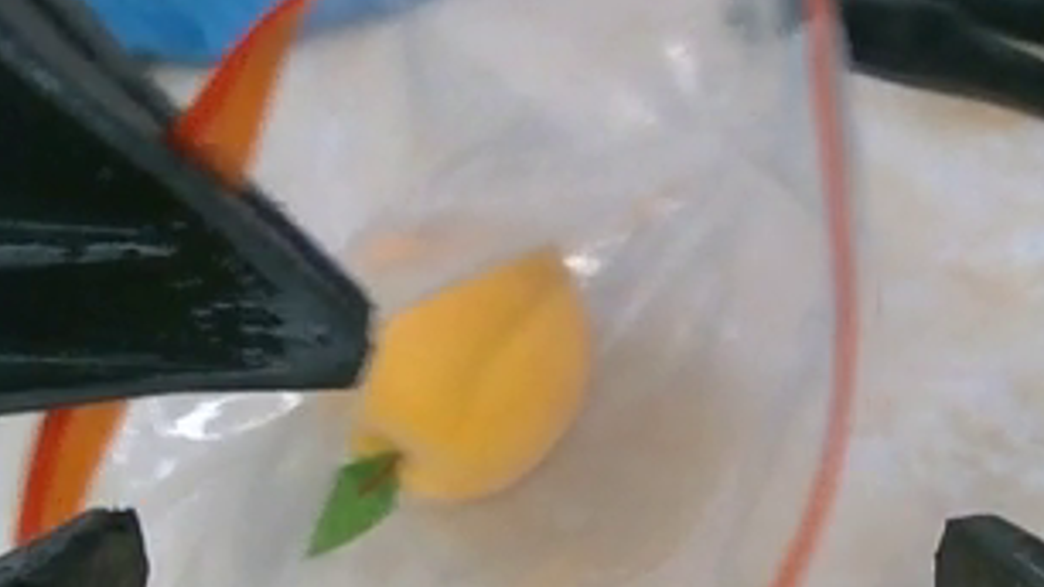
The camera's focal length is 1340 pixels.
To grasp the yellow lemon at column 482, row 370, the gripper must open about 7.4 centimeters.
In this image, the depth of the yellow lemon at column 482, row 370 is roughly 36.6 centimeters.
